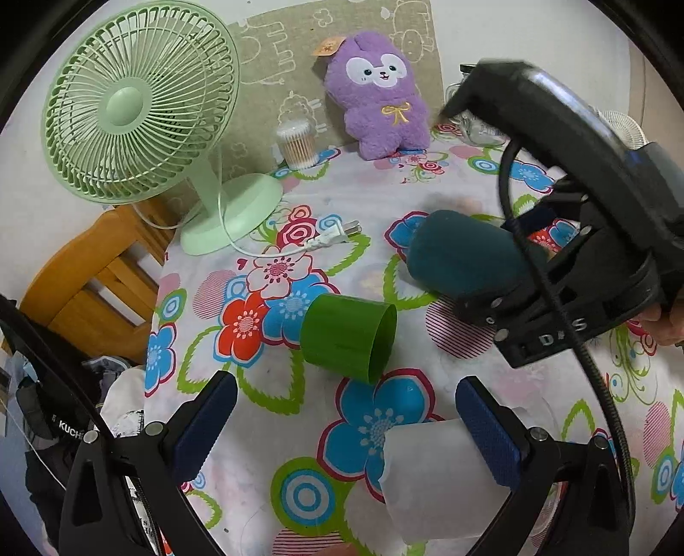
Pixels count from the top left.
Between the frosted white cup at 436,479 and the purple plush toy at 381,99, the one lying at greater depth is the purple plush toy.
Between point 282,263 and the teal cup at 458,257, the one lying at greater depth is point 282,263.
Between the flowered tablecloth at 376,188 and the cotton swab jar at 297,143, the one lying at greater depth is the cotton swab jar.
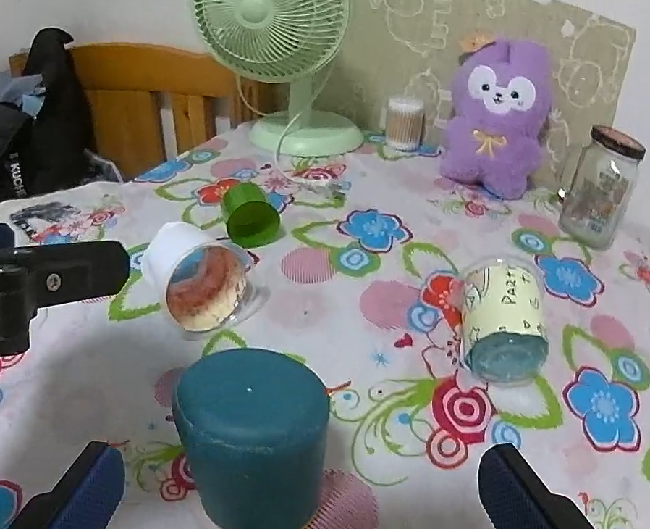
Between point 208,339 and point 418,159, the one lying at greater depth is point 418,159.
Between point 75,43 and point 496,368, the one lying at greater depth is point 75,43.
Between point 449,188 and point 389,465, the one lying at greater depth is point 449,188.
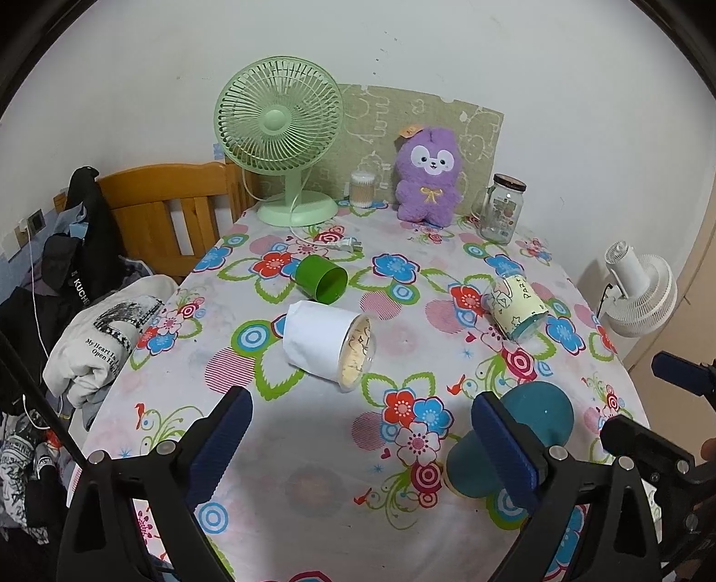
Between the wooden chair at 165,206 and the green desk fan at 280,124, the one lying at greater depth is the wooden chair.
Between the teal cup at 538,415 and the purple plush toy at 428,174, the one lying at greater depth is the purple plush toy.
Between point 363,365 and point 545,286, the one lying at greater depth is point 545,286.
